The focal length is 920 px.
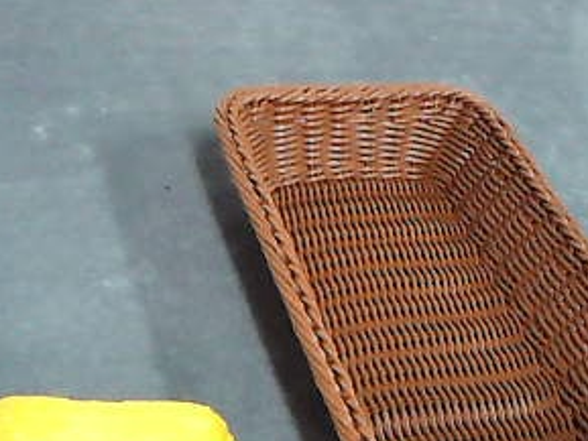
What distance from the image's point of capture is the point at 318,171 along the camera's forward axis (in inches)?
24.28

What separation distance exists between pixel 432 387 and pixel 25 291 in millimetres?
229

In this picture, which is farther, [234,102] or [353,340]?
[234,102]

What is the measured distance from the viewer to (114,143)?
61.2 centimetres

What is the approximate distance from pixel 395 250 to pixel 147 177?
0.16 meters

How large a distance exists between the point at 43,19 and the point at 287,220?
10.06 inches

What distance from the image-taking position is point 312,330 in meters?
0.44

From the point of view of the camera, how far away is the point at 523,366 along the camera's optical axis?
53.3cm

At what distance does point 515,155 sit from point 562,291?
0.10 metres

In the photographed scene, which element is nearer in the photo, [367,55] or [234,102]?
[234,102]

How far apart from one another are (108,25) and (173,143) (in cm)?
13.5

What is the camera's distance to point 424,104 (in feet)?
2.03

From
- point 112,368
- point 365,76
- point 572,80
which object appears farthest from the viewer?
point 572,80

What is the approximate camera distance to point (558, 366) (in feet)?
1.73

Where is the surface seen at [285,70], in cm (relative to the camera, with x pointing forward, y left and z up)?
(72.0, 0.6, 11.4)

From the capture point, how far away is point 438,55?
2.580ft

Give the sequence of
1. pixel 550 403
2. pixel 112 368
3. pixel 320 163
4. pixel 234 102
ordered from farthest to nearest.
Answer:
pixel 320 163, pixel 234 102, pixel 550 403, pixel 112 368

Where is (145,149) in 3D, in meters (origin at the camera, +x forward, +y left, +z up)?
(0.614, 0.097, 0.046)

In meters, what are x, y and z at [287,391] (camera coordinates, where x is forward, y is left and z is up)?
(0.494, 0.003, -0.093)

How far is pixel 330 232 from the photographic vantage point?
584 millimetres

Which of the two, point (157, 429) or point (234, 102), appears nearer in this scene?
point (157, 429)

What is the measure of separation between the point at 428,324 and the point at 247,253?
11.8 centimetres

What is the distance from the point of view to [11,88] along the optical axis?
0.63m
